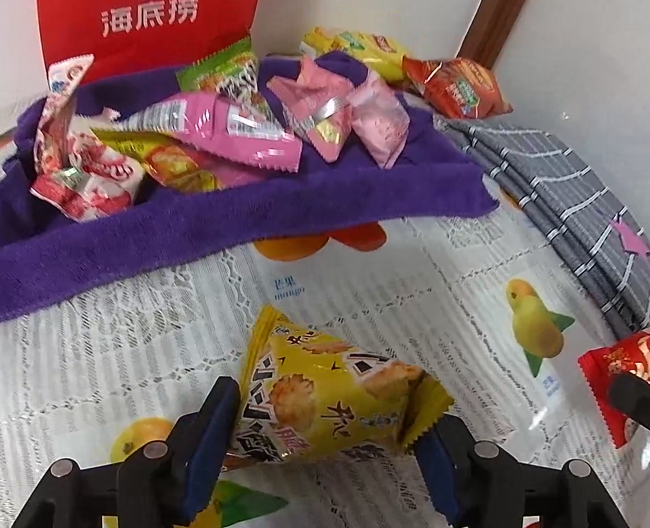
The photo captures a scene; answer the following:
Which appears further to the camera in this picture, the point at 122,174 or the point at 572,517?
the point at 122,174

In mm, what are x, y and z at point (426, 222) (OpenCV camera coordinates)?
(72, -31, 235)

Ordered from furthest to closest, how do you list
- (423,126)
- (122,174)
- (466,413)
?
1. (423,126)
2. (122,174)
3. (466,413)

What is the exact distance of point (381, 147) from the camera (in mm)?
247

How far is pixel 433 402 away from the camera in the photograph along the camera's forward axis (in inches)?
3.36

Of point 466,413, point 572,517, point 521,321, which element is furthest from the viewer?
point 521,321

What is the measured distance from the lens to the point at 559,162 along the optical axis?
0.372 metres

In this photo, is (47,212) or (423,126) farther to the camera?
(423,126)

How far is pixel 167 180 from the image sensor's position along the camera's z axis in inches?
6.58

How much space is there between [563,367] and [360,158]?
0.216 meters

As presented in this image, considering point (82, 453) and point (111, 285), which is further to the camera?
point (111, 285)

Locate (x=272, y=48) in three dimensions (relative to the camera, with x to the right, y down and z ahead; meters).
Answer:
(-0.077, -0.325, 0.428)

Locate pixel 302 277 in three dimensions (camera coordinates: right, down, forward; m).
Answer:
(-0.012, 0.007, 0.181)

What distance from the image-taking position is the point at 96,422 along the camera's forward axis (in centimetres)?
11.0

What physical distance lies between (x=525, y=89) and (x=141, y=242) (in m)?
0.683

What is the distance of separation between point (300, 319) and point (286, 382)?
68mm

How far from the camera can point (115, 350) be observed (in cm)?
13.2

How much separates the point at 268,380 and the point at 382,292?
102mm

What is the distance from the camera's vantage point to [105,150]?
17.3 centimetres

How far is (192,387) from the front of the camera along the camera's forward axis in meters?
0.132

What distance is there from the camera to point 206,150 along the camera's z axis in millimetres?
147

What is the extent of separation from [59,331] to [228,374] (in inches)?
3.68

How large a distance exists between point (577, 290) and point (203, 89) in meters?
0.330
